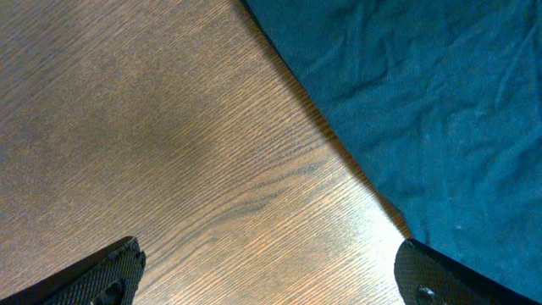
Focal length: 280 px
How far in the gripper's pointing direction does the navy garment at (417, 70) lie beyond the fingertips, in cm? The navy garment at (417, 70) is 12.0 cm ahead.
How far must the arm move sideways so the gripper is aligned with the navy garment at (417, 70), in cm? Just about 10.0 cm right.
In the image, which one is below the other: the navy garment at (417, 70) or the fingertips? The fingertips appear below the navy garment at (417, 70) in the image.
